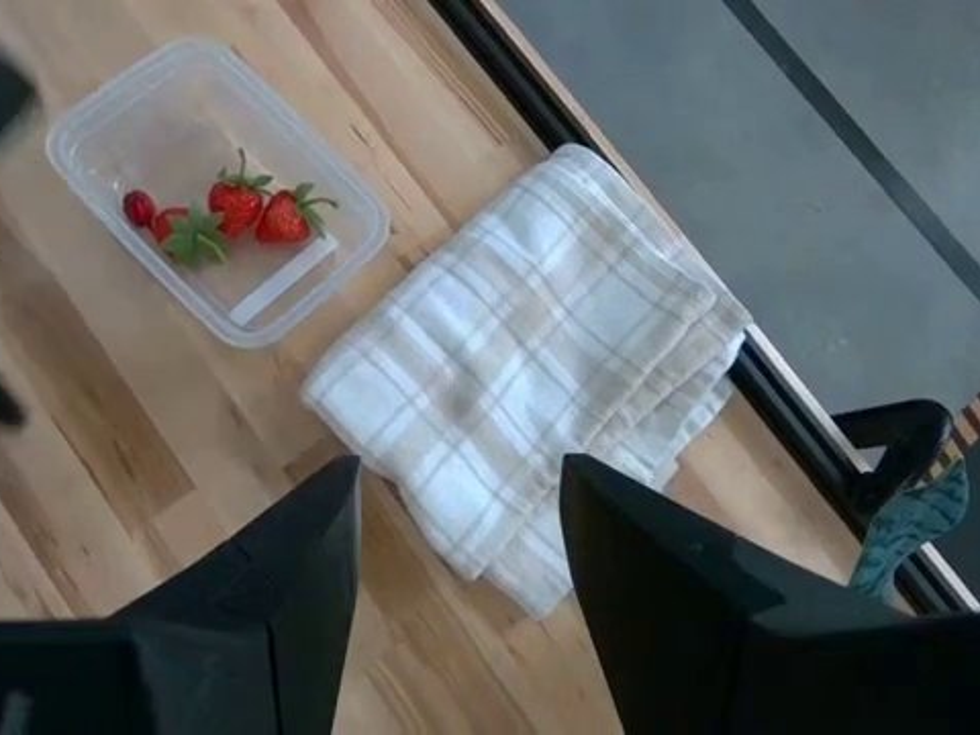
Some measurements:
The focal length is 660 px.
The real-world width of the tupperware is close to 4.9 inches.
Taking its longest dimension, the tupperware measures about 6.9 inches.
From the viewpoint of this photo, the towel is 15.5 inches away.
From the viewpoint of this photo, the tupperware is 16.0 inches away.
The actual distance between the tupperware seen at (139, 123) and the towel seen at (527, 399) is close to 11.5 inches.
